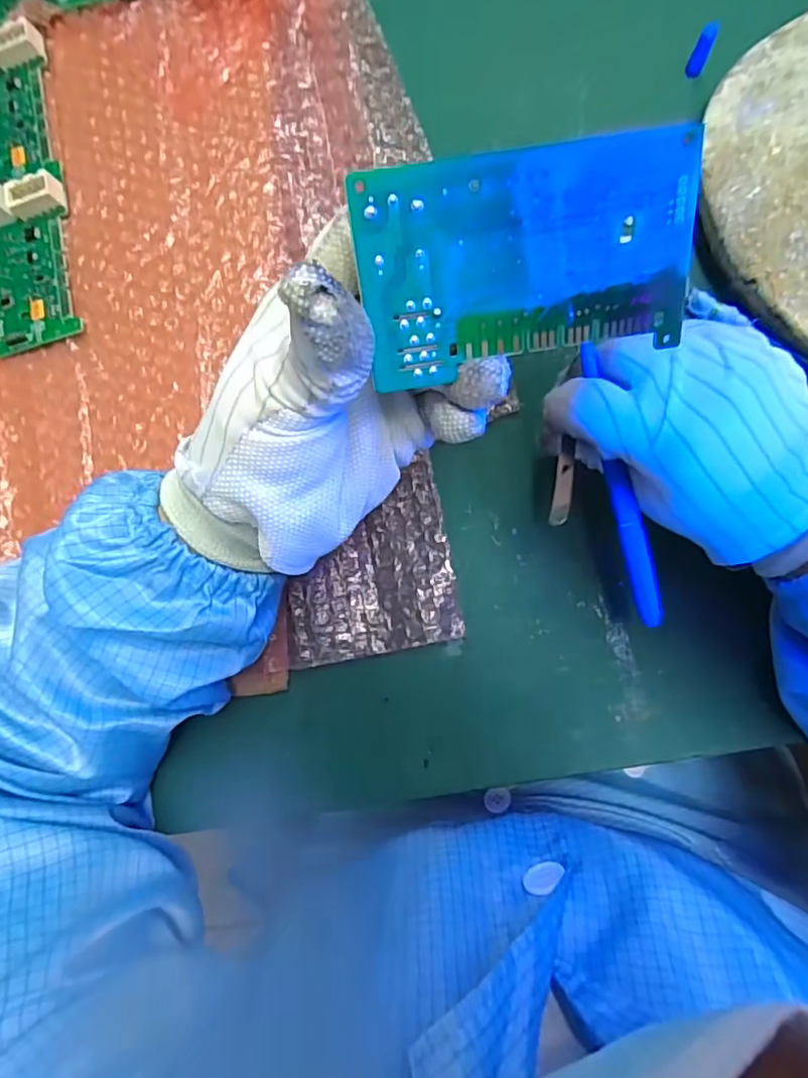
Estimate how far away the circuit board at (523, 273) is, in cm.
17.2
